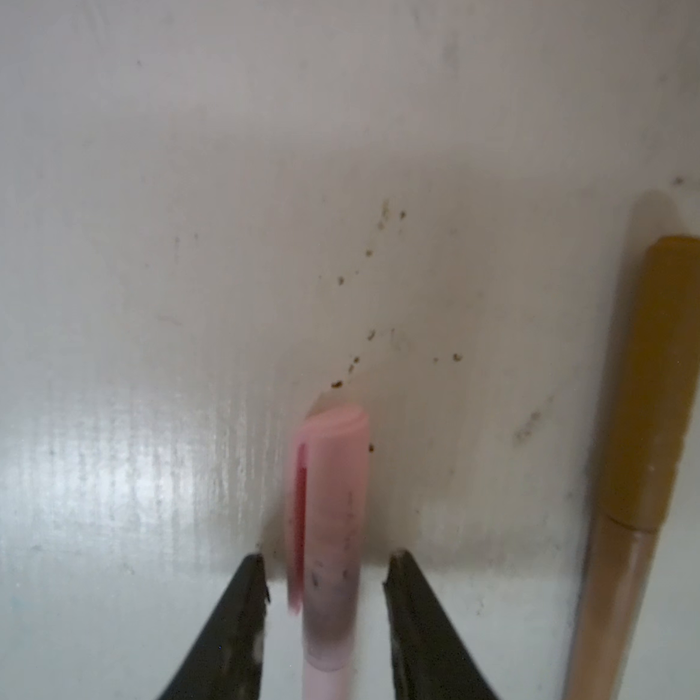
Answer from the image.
Q1. Would taping a card over the left half of the image leave the tan-brown pen near (x=674, y=305) mostly uncovered?
A1. yes

Q2. To set a block down between the pink pen near (x=330, y=445) and the tan-brown pen near (x=674, y=305) in the image, which side of the tan-brown pen near (x=674, y=305) should it go on, right or left?
A2. left

